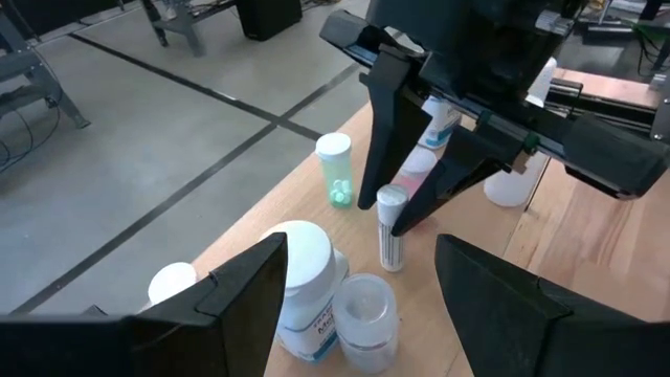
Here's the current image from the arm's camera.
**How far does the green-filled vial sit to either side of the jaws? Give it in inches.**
0.4 inches to the left

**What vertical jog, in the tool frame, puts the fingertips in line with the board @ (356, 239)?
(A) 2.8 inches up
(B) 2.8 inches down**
(B) 2.8 inches down

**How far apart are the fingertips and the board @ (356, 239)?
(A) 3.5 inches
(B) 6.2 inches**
(B) 6.2 inches

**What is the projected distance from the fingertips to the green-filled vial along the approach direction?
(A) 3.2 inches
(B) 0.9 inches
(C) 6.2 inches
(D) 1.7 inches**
(C) 6.2 inches

